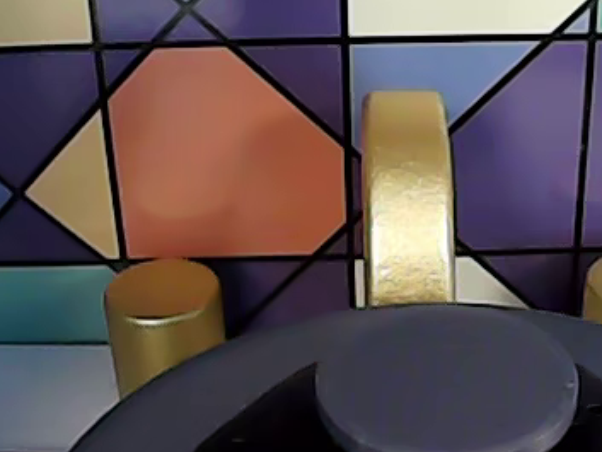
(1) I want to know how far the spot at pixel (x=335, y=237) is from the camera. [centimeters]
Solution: 27.9 cm
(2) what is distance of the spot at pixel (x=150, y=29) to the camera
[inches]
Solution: 10.0 in
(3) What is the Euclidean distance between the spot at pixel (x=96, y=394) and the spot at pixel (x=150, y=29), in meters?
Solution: 0.094 m
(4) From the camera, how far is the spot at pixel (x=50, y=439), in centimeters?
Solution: 27.1 cm
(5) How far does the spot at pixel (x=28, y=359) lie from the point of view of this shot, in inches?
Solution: 11.9 in
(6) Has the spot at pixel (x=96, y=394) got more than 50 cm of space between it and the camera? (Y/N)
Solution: N
